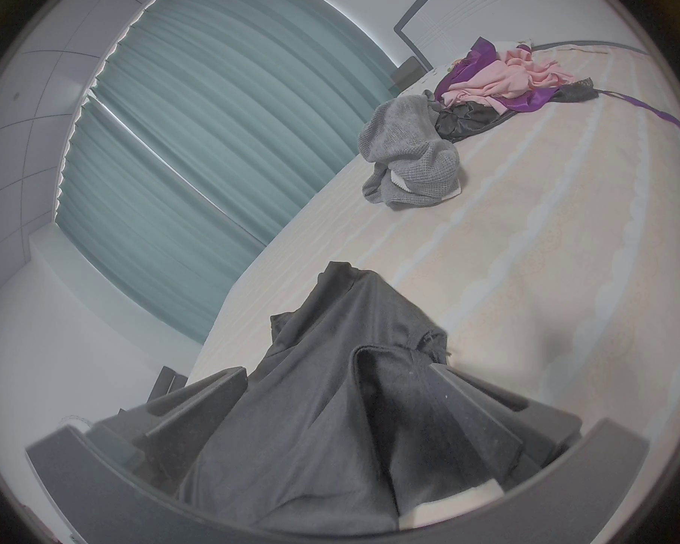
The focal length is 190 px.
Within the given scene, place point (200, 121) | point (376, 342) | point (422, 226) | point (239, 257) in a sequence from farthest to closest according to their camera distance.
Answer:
point (239, 257)
point (200, 121)
point (422, 226)
point (376, 342)

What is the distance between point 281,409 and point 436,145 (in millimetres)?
343

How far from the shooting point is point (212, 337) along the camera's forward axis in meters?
0.750

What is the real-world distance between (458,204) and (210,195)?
161.8 cm

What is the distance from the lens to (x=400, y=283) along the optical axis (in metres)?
0.185

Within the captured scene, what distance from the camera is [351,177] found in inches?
26.11

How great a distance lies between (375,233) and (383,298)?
0.131 meters

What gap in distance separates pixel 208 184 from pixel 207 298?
1.126 meters

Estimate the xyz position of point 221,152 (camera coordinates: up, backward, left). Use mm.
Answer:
(854, -1109, 840)

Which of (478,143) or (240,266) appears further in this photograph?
(240,266)

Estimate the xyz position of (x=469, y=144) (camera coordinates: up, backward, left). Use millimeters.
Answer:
(205, -245, -211)

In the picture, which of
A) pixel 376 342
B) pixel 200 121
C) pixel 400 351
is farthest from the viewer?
pixel 200 121

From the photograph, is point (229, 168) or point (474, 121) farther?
point (229, 168)

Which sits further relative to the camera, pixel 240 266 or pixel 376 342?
pixel 240 266

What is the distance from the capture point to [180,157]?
1.045 m

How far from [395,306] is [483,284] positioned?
7.2 centimetres

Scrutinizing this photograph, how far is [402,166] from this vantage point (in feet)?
0.727

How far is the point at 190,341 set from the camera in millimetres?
1927

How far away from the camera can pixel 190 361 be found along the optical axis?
179.0 cm

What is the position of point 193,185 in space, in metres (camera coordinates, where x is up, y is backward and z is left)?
(0.664, -1.175, 1.108)

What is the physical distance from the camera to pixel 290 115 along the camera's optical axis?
42.19 inches

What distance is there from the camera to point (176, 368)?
62.87 inches

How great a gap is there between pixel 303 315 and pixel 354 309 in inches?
2.44
